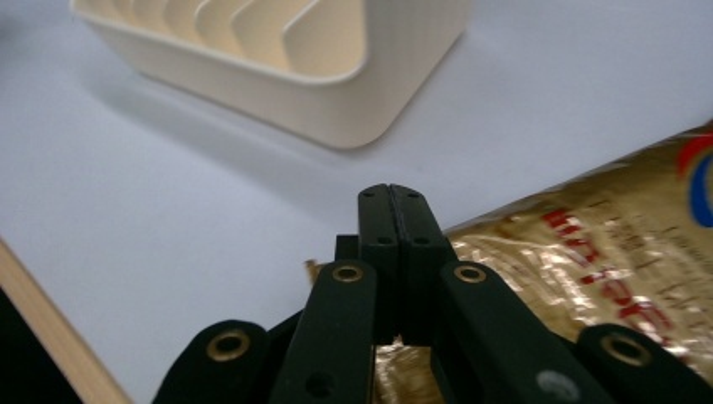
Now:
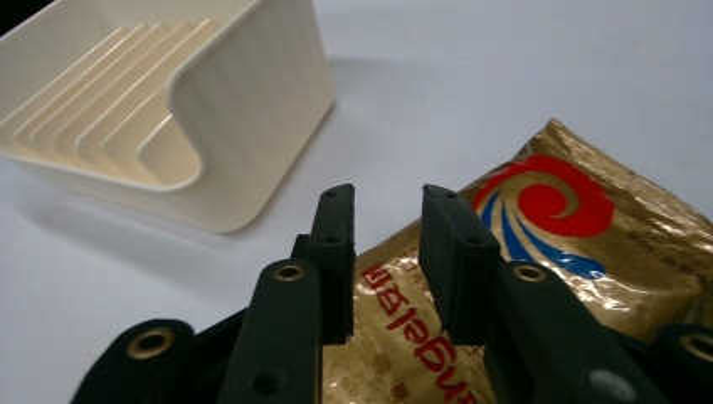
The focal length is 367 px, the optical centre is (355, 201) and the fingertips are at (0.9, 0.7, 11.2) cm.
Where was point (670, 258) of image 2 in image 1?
out of view
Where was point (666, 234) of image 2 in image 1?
out of view
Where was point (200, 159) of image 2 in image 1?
[365, 51]
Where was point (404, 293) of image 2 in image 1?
[598, 247]
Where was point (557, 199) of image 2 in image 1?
out of view
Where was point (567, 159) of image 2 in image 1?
out of view
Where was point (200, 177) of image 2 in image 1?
[358, 74]
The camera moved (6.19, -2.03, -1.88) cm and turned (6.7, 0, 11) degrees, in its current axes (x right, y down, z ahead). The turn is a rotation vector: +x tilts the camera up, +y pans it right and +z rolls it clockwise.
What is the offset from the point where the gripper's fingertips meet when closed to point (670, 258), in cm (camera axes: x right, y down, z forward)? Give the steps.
Match in image 1: out of view, so can't triangulate
Estimated depth ≈ 11.9 cm
Right of the camera = (x - centre x) * depth / focal length = (670 - 355) * 11.9 / 367 = 10.2 cm
Down from the camera = (y - centre y) * depth / focal length = (258 - 201) * 11.9 / 367 = 1.8 cm
From the fingertips = (right, down, depth) - fingertips = (10.2, 1.8, 11.9) - (0.9, 0.7, 11.2) = (9.3, 1.1, 0.7) cm
Between the fingers? no
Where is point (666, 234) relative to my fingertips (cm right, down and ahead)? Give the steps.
Match in image 1: out of view, so can't triangulate
Estimated depth ≈ 12.3 cm
Right of the camera = (x - centre x) * depth / focal length = (666 - 355) * 12.3 / 367 = 10.4 cm
Down from the camera = (y - centre y) * depth / focal length = (234 - 201) * 12.3 / 367 = 1.1 cm
From the fingertips = (right, down, depth) - fingertips = (10.4, 1.1, 12.3) - (0.9, 0.7, 11.2) = (9.5, 0.4, 1.1) cm
Between the fingers? no
